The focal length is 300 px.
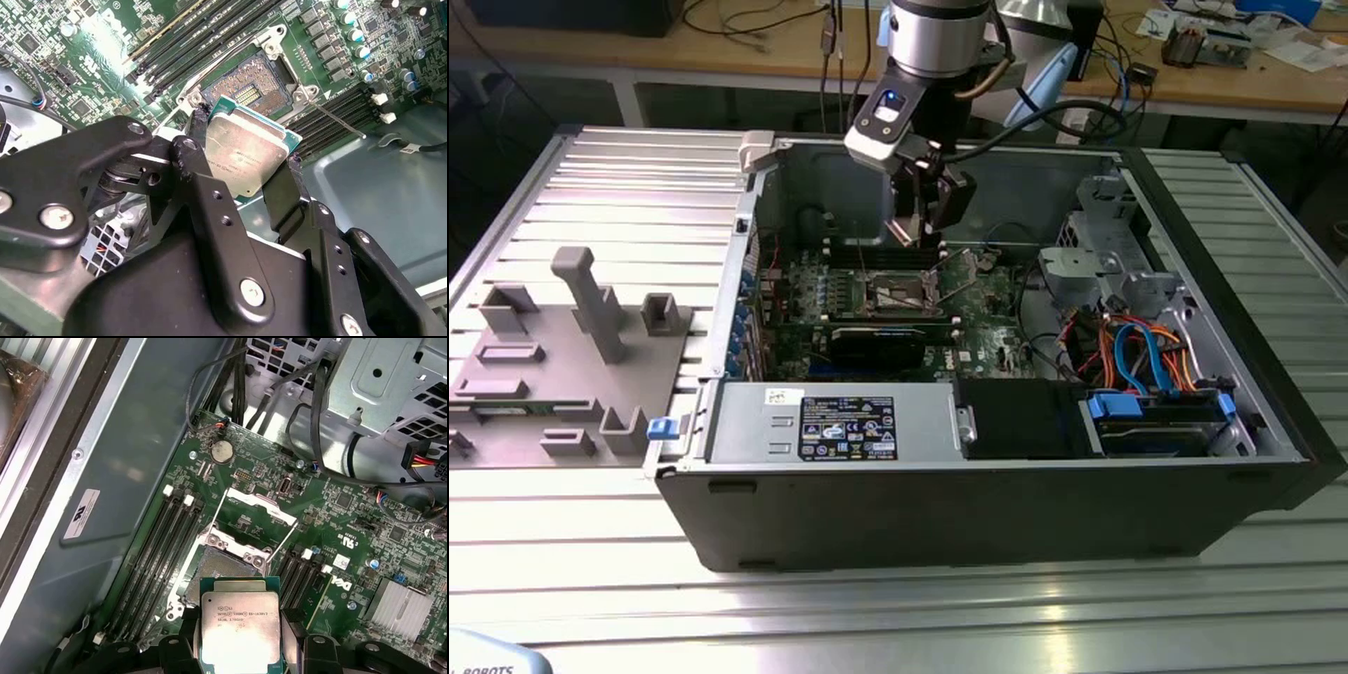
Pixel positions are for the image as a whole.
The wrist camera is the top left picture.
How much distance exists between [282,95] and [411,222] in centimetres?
13.0

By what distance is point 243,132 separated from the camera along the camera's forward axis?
13.9cm

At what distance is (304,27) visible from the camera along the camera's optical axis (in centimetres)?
21.6

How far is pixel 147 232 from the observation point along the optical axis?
341 millimetres

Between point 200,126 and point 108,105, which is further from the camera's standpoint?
point 108,105

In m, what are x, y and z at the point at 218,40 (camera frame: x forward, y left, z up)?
(0.218, 0.004, 0.095)

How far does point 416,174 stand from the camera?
0.690 ft

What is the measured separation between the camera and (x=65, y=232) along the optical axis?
0.197 ft

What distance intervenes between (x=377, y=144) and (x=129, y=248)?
0.904 ft

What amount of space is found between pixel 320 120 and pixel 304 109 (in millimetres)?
18

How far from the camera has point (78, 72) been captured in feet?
0.761

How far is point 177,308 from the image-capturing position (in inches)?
2.38

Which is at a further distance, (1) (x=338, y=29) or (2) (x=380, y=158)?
(2) (x=380, y=158)

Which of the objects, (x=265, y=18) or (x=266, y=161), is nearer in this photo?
(x=266, y=161)

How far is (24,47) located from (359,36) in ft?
0.823

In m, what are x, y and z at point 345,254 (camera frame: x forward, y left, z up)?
(0.096, -0.040, -0.028)

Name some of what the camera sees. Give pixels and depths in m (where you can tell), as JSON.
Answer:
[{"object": "thin locking lever", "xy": [336, 120]}, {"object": "cpu", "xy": [247, 154], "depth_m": 0.145}]

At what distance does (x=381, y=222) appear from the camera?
0.652 feet
